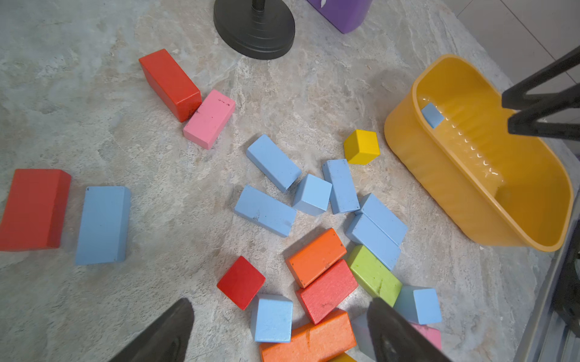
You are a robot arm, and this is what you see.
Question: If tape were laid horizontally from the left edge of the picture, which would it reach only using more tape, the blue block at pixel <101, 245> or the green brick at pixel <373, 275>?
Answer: The green brick

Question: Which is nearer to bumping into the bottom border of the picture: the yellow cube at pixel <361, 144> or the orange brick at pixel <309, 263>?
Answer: The orange brick

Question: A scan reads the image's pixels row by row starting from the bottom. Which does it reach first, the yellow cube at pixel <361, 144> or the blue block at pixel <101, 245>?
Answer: The blue block

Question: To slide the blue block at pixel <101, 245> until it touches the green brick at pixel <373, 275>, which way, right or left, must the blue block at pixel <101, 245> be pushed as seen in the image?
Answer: Right

